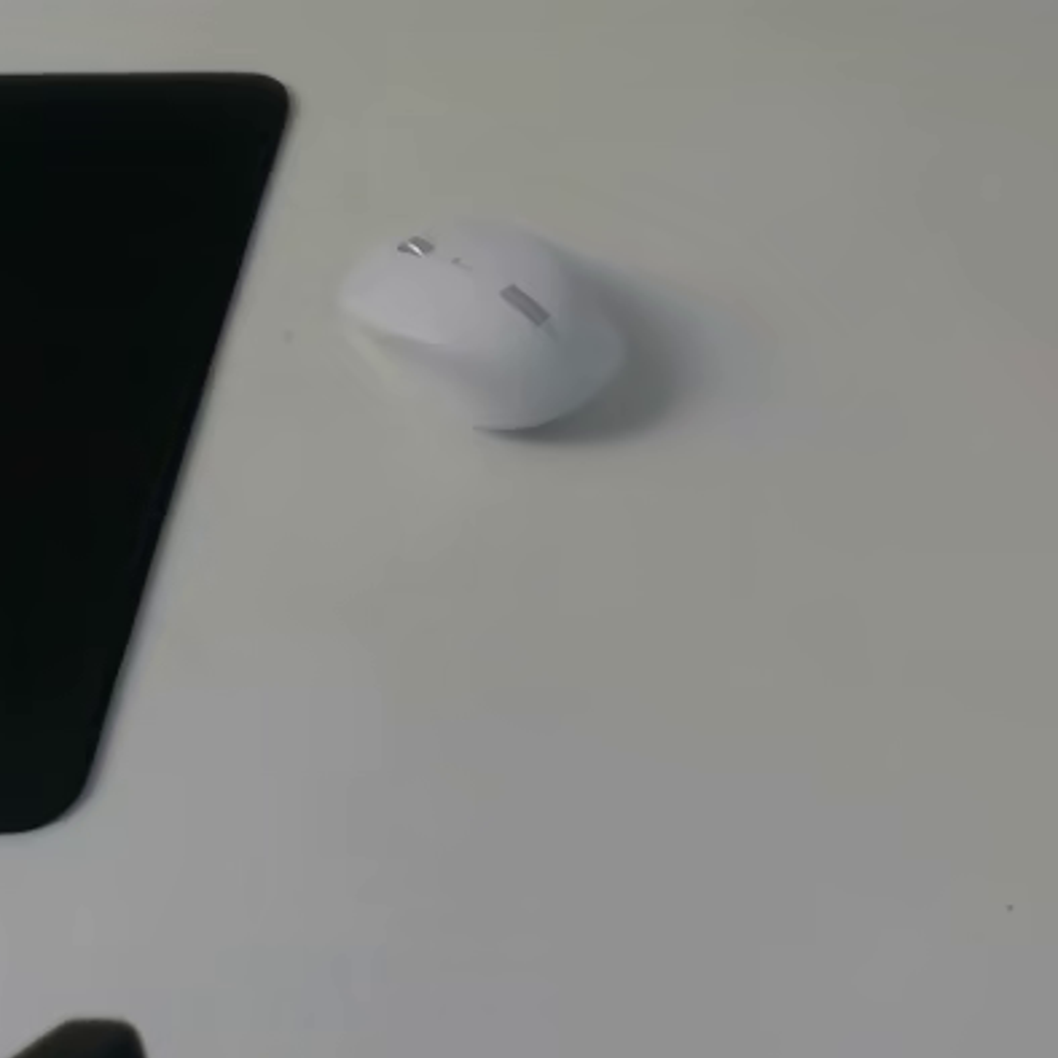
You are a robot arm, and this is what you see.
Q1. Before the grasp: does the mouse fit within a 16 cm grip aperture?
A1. Yes.

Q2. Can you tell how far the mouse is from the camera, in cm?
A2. 48.3 cm.

